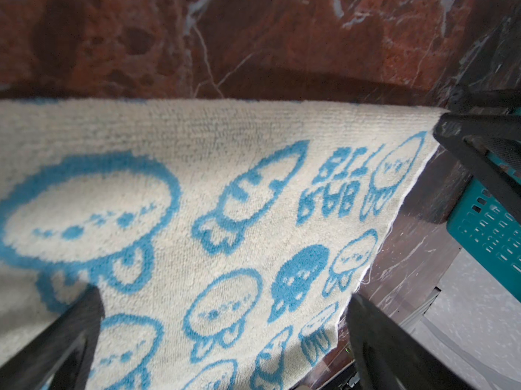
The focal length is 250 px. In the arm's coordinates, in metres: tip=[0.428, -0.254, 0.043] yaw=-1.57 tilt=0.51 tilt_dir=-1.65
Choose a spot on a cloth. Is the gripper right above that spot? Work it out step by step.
Cloth: at (220, 210)
Spot straight below the gripper: (194, 262)
Gap right in the picture ≈ 0.012 m
Gap up in the picture ≈ 0.024 m
Picture right, in the arm's axes = (cos(yaw), sin(yaw)) = (cos(-1.57), sin(-1.57)) = (0.001, -1.000)
Picture up, in the arm's axes = (-sin(yaw), cos(yaw)) = (1.000, 0.001)
Move = gap right × picture right + gap up × picture up = 0.012 × (0.001, -1.000) + 0.024 × (1.000, 0.001) = (0.024, -0.012) m
Goal = tip + move = (0.428, -0.254) + (0.024, -0.012) = (0.452, -0.266) m
Length of the move = √(0.024² + (-0.012)²) = 0.027 m
Lined up (within 0.02 m)? 0.027 ≥ 0.02, so no
